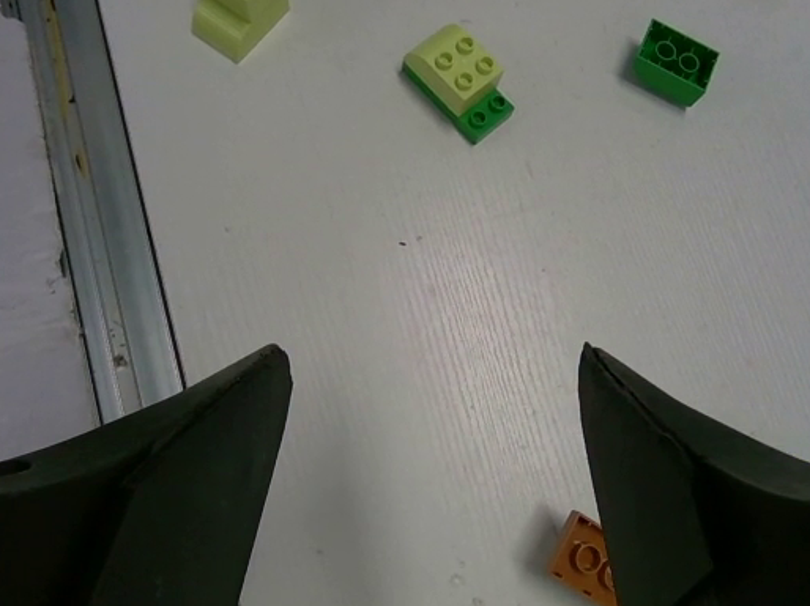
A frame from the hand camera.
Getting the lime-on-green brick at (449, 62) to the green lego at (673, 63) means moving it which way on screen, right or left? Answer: Right.
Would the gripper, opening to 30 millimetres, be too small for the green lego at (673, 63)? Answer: Yes.
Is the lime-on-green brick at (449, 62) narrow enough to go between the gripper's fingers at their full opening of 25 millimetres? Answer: No.
